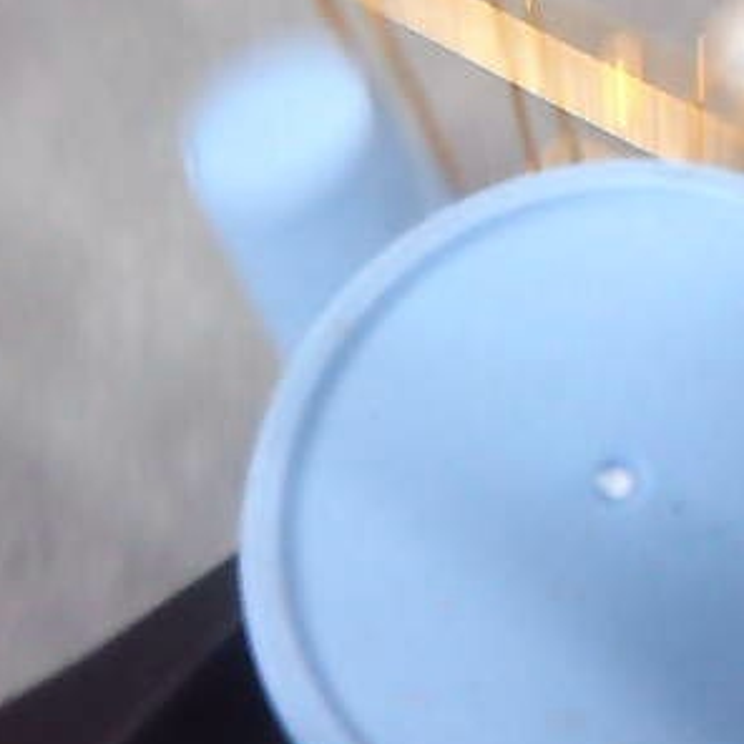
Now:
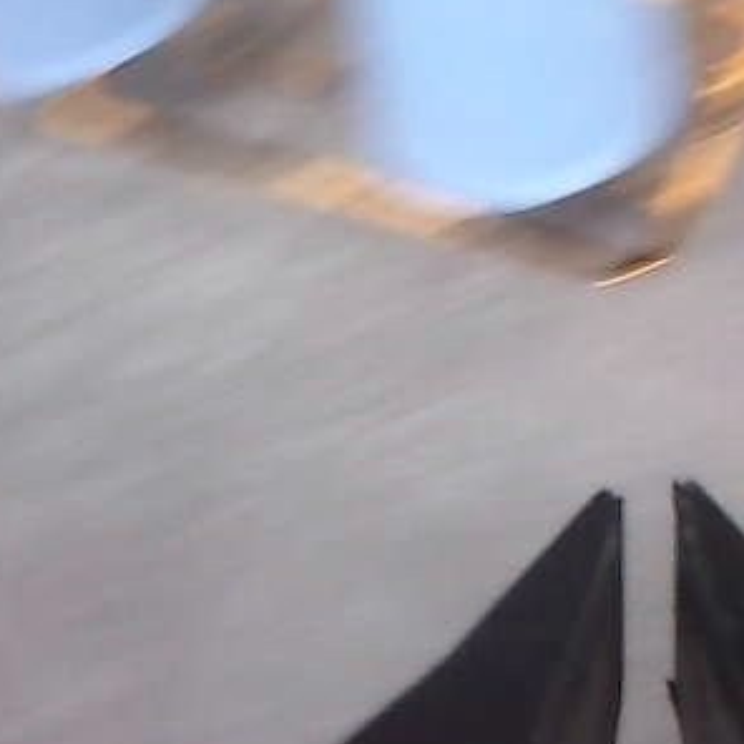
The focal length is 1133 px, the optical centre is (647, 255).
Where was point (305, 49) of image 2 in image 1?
hidden
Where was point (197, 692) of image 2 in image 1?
out of view
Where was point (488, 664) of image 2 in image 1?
on the gripper
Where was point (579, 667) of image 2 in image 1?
on the gripper
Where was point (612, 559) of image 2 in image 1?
on the gripper
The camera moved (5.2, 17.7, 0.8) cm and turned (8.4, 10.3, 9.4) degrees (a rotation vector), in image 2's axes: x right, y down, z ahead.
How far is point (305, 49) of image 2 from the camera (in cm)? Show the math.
In image 1: hidden, so can't triangulate
Depth by eye ≈ 40.8 cm
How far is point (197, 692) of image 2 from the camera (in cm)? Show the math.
In image 1: out of view, so can't triangulate
Depth by eye ≈ 26.1 cm
